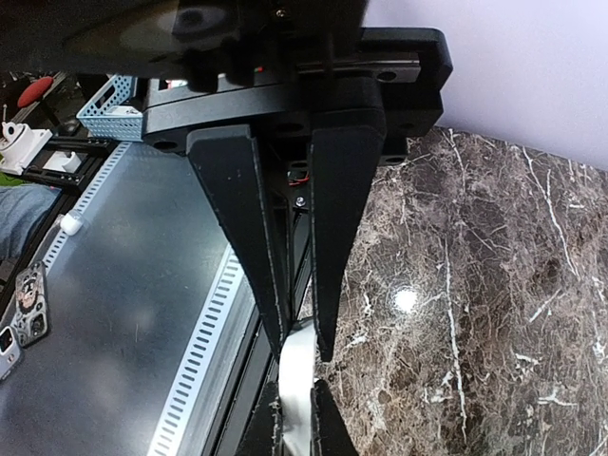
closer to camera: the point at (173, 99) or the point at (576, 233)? the point at (173, 99)
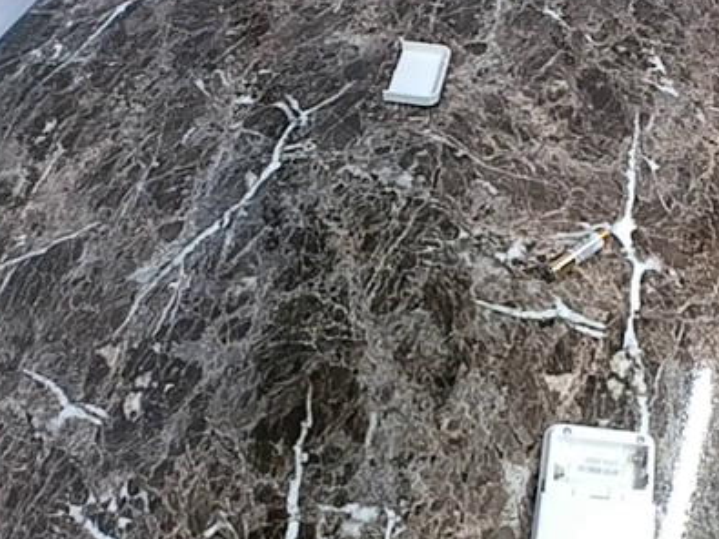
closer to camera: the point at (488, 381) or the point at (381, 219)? the point at (488, 381)
